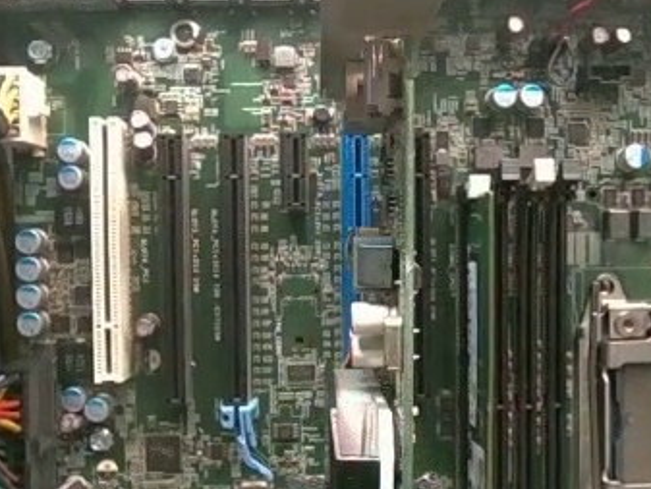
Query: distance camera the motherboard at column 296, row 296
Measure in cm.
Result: 26.1 cm
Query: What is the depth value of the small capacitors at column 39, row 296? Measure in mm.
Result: 250 mm
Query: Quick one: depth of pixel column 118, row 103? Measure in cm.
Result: 25.9 cm
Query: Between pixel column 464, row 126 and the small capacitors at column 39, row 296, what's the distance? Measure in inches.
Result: 6.1 in
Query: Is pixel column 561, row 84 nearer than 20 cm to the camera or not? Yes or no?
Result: no
